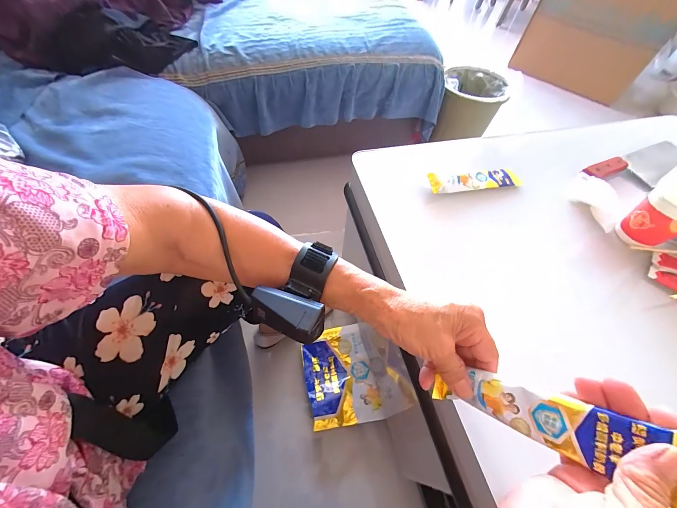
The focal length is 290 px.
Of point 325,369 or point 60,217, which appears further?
point 325,369

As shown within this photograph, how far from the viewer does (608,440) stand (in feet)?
0.609

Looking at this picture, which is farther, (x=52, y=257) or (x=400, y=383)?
(x=400, y=383)

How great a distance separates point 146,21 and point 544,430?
1.160 m

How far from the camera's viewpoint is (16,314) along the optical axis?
0.592 feet

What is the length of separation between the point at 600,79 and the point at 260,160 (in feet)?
6.249

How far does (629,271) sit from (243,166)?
3.265 feet

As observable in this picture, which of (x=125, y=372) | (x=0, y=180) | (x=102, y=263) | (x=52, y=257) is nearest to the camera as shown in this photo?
(x=0, y=180)

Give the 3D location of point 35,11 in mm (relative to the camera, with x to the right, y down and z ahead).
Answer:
(-645, -516, 609)

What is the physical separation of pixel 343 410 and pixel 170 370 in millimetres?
421

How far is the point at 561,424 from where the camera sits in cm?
20.4

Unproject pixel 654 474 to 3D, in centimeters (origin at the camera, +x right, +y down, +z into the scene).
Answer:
(17.6, 12.3, 15.9)

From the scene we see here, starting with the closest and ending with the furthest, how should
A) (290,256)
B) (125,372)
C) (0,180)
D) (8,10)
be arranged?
(0,180)
(290,256)
(125,372)
(8,10)

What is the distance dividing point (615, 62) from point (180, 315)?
2.285 m

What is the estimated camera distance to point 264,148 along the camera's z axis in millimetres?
1237

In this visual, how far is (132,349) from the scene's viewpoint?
0.319 meters

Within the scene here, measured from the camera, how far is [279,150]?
1.237 m

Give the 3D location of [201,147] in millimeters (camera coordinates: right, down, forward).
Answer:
(-296, -229, 619)

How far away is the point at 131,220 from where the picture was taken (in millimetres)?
228

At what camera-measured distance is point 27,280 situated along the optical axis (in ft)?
0.571

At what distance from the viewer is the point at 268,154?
1.256 meters

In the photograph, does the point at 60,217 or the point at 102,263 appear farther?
the point at 102,263

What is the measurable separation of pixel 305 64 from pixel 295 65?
0.096 ft
